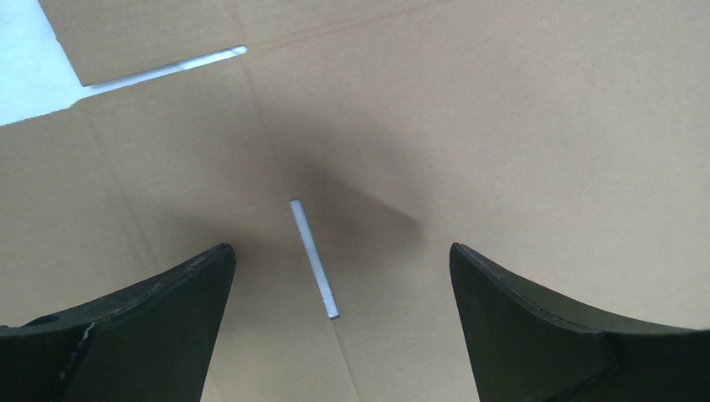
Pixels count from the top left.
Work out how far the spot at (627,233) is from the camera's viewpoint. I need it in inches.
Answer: About 7.5 inches
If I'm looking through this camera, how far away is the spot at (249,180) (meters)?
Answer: About 0.149 meters
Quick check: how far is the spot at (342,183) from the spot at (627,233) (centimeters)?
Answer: About 15.5 centimeters
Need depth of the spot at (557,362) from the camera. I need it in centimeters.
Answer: About 7.1 centimeters
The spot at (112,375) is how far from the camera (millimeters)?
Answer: About 74 millimeters
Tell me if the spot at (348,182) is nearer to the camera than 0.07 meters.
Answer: No
